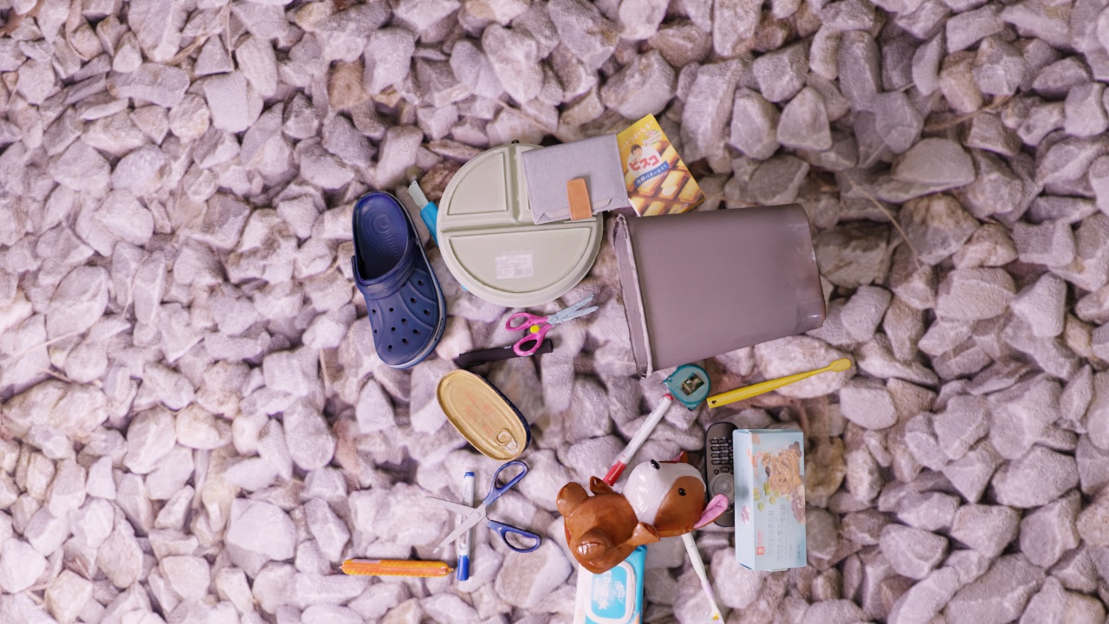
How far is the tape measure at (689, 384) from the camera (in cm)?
105.5
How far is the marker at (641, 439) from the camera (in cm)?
106.4
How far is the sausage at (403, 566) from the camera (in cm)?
109.7
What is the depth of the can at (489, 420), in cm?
107.9
